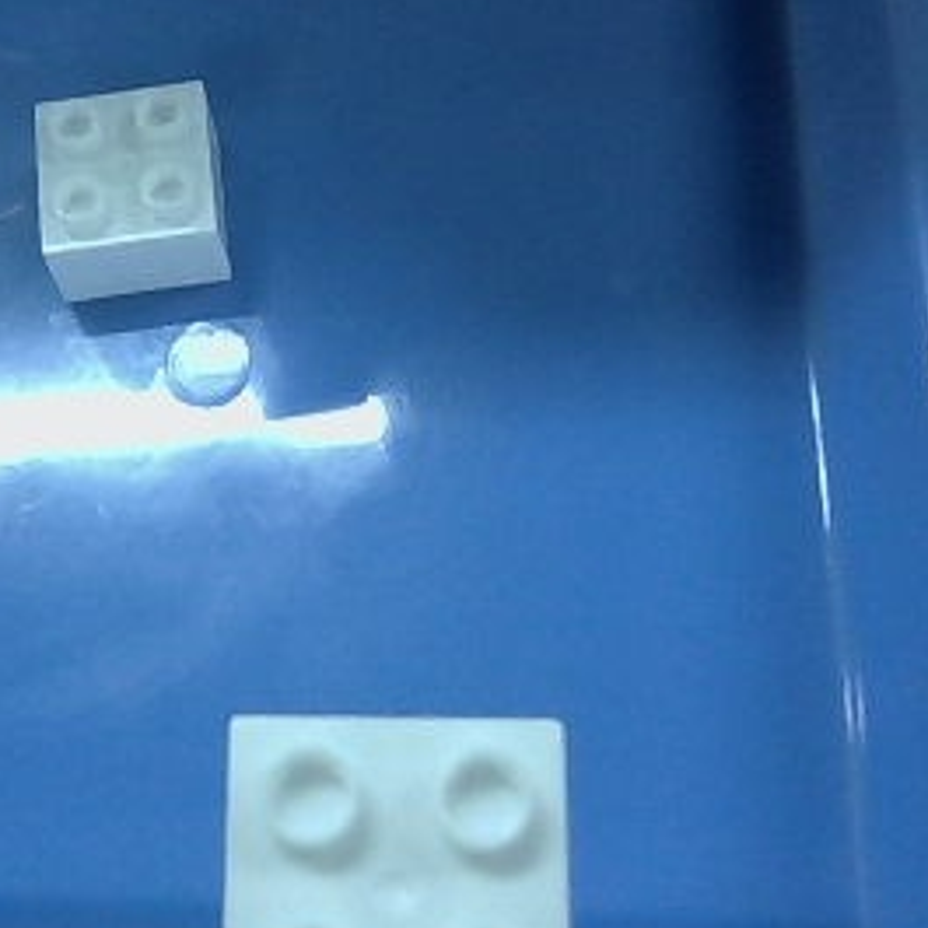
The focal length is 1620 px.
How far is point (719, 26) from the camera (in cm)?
31.1
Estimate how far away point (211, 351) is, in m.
0.297
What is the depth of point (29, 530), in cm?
28.9
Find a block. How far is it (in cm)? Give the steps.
Location: (393, 915)
Opposite edges: (226, 892), (565, 897)
Span in pixels = √((565 - 226)² + (897 - 892)²) = 339 px
True span ≈ 3.1 cm
Distance from the camera = focal length × true span / span in pixels = 1620 × 3.1 / 339 = 14.8 cm
